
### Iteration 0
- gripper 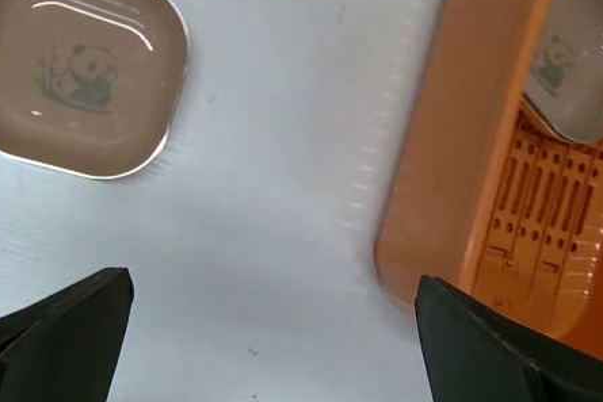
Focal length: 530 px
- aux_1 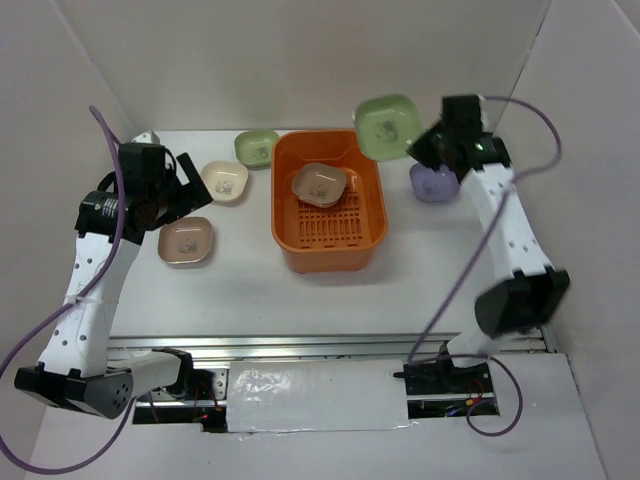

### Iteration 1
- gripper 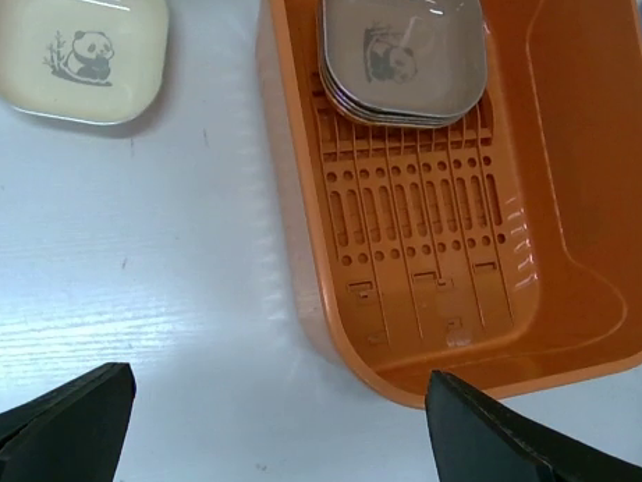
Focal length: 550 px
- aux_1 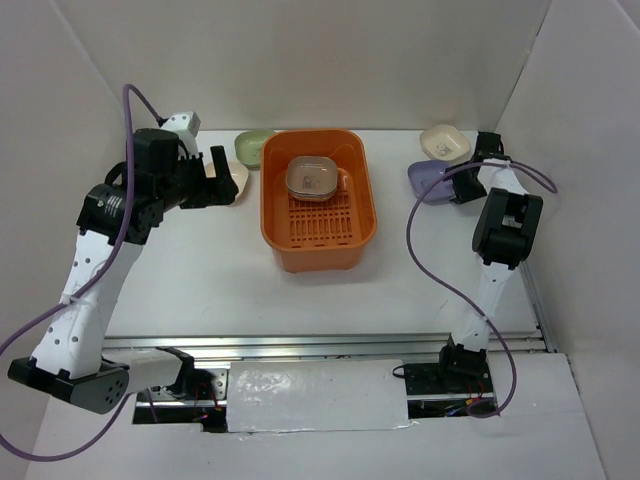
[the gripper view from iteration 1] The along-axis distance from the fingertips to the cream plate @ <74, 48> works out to thirty-nine centimetres.

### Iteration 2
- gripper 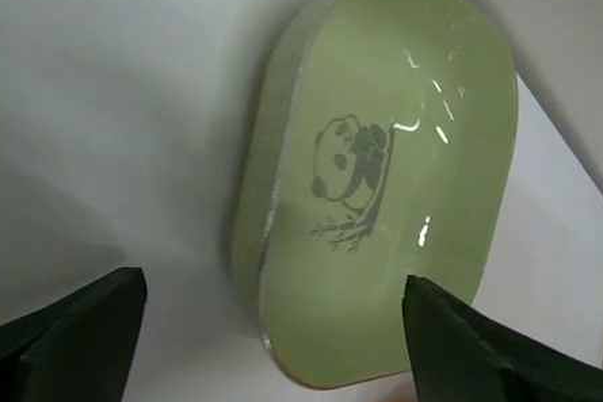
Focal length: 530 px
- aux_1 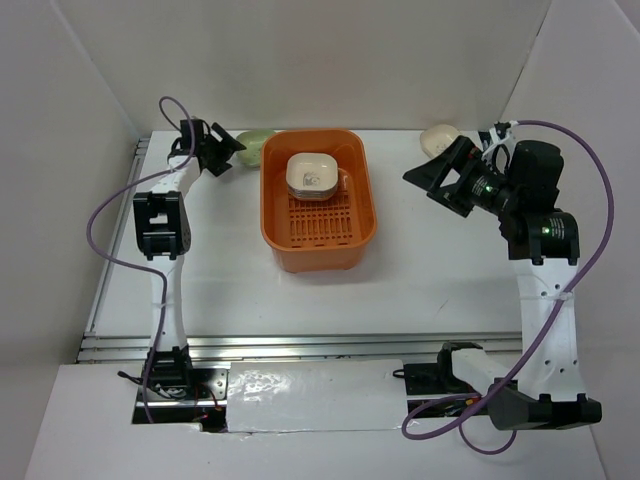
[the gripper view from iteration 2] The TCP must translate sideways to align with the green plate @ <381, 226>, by five centimetres right.
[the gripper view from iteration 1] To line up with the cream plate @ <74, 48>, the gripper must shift left.
